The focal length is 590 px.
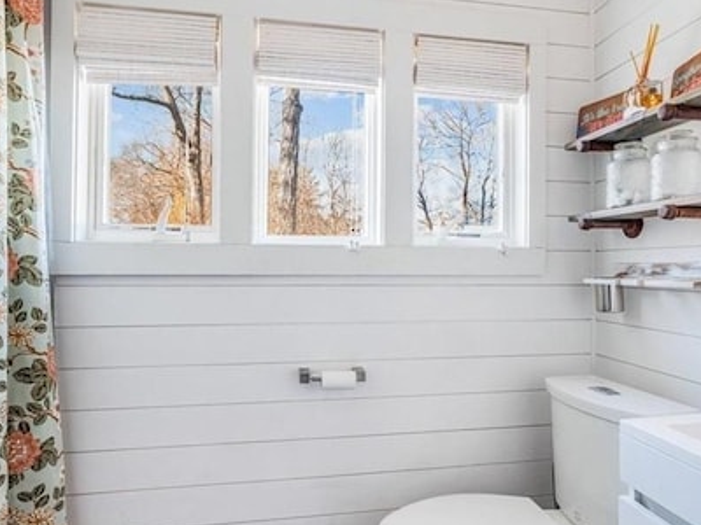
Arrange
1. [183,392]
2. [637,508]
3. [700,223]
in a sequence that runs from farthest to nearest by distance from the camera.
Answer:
[183,392]
[700,223]
[637,508]

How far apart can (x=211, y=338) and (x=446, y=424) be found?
772 millimetres

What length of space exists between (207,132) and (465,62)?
0.85m

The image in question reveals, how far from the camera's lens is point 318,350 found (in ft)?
5.95

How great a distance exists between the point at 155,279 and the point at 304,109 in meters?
0.70

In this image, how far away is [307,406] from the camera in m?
1.81

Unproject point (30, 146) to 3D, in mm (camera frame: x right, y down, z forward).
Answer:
(-805, -296, 1572)

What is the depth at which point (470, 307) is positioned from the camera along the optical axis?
1.88 metres

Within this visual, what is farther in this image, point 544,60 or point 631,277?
point 544,60

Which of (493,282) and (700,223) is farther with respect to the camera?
(493,282)

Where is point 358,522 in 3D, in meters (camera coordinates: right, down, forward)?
(0.03, 0.80, 1.83)

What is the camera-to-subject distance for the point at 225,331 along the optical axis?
1.78m

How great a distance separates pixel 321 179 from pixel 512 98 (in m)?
0.69

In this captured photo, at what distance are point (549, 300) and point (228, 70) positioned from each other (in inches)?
48.7

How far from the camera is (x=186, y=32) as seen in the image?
179cm

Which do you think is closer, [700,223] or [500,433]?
[700,223]

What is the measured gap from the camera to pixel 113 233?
1.82 metres

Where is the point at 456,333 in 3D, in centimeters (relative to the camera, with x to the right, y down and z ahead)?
(34, 23, 187)

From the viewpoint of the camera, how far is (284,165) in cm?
191

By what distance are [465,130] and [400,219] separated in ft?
1.37

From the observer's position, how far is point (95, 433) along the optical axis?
1745mm

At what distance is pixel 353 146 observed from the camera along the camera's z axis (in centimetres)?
194

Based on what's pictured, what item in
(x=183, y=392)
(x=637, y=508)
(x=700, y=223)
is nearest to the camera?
(x=637, y=508)
